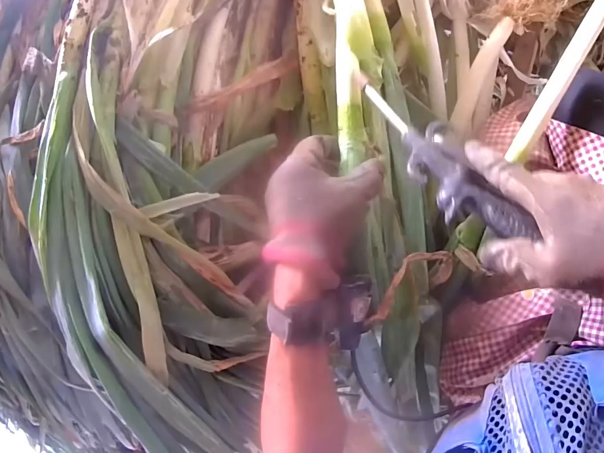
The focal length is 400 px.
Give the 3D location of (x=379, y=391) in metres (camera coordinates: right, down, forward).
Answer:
(0.079, 0.186, 0.417)

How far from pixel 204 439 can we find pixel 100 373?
5.52 inches

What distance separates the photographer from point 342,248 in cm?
32.8

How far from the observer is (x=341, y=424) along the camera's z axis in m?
0.340

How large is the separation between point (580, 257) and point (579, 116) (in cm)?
21.8

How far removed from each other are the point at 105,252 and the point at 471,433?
0.373m

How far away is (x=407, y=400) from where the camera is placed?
49.9 centimetres

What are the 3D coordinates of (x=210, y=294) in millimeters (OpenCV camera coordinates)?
(-101, 75, 429)

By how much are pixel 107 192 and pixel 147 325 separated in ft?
0.424

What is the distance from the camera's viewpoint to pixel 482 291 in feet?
1.402

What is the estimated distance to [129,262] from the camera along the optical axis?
0.364 metres

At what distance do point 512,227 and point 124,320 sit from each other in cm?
37.3

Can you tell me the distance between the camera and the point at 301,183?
1.057 feet

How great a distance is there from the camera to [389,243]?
0.432m

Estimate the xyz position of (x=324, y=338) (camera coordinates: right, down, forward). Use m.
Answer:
(0.017, 0.095, 0.334)

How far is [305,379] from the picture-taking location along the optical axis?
1.045 ft

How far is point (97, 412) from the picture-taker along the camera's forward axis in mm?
578
